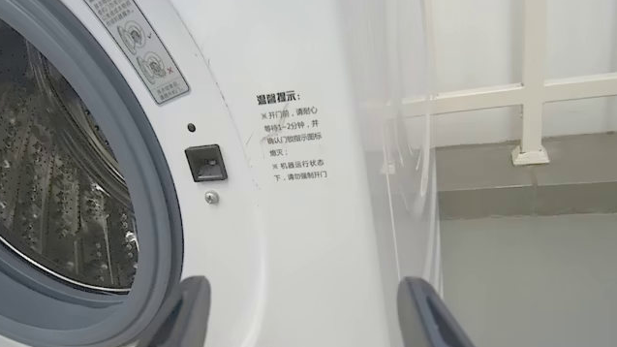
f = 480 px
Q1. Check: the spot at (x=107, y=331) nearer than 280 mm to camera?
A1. no

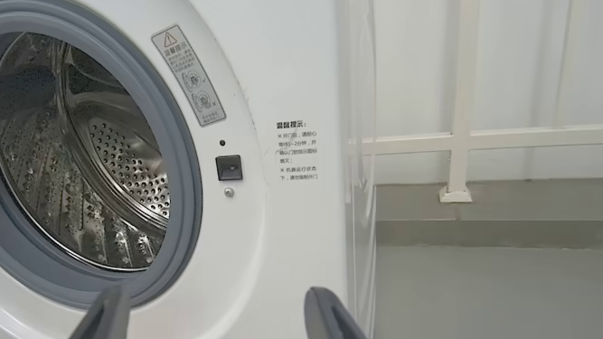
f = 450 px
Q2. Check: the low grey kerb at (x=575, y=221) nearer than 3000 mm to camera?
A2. yes

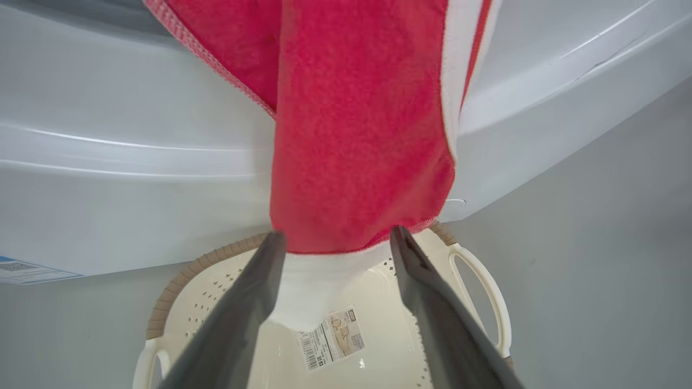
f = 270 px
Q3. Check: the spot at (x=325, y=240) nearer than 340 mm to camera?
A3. yes

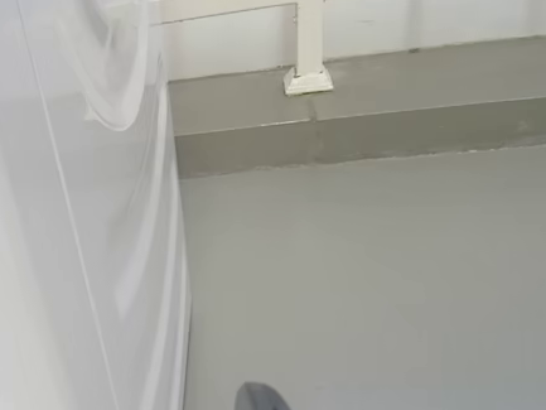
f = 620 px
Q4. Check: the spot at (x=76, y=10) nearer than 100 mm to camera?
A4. no

